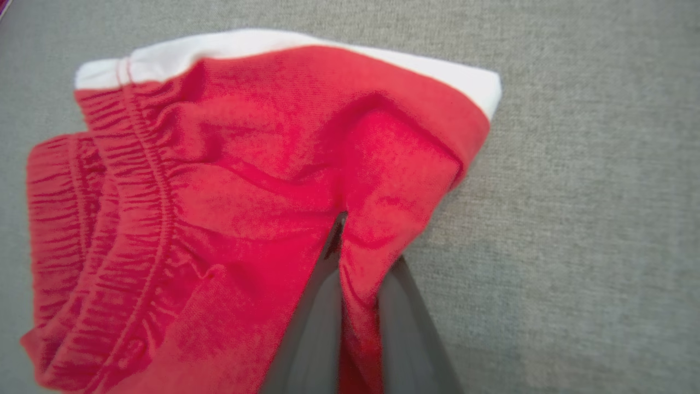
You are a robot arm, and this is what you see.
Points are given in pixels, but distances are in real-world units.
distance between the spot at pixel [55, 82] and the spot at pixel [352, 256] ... 23 cm.
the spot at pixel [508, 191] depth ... 9 cm.
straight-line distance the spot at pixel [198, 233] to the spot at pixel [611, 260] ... 15 cm.
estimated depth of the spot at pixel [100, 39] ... 16 cm.
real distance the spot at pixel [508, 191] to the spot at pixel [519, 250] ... 2 cm.
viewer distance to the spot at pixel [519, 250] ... 9 cm.
